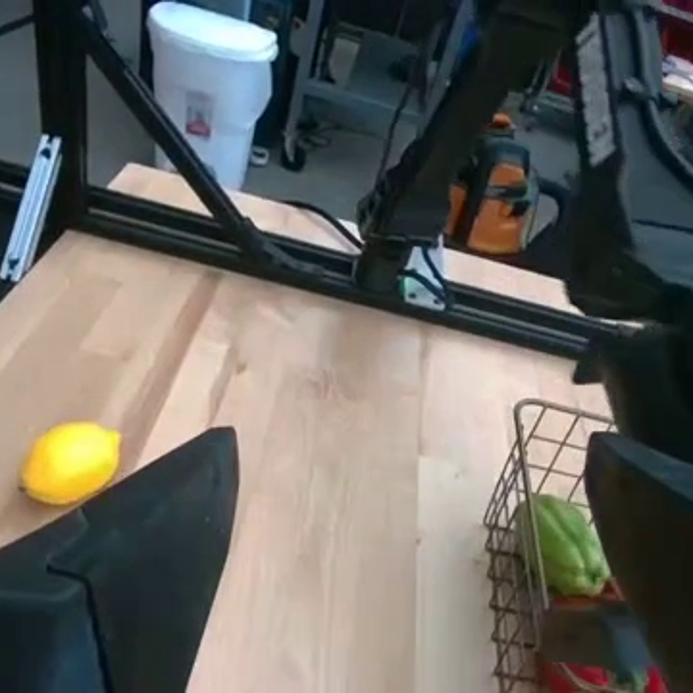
Is the green fruit at pixel [574, 568] left or right of the robot hand?
Answer:
right
Per the end effector's camera, does it need to go up or down to point at the green fruit at pixel [574, 568]?
Answer:
down
The lemon at pixel [70, 468]: left or right of the hand?
Answer:
left
Determine if the end effector, advanced 50 cm along its pointing direction, would still be short of the green fruit at pixel [574, 568]. Yes or no?
Answer:
no
